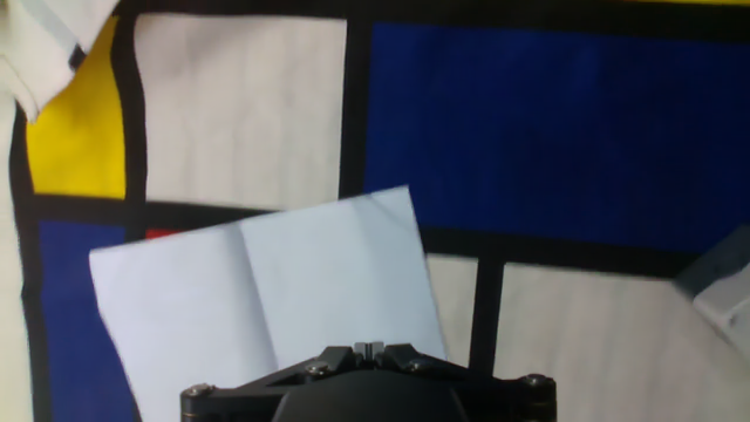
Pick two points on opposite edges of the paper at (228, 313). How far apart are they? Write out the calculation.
Real span ~ 29.0 cm
Edges: (113, 340), (425, 269)
Apparent span = sqrt((425 - 113)**2 + (340 - 269)**2) = 320 px
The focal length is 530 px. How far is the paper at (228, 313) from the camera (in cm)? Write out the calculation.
Depth = focal length * real span / apparent span = 530 * 29.0 / 320 = 48.0 cm
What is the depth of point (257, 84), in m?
0.424
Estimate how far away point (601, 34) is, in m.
0.387
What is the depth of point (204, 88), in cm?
43.0
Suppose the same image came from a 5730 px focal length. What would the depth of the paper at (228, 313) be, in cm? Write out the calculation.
Depth = focal length * real span / apparent span = 5730 * 29.0 / 320 = 519.3 cm
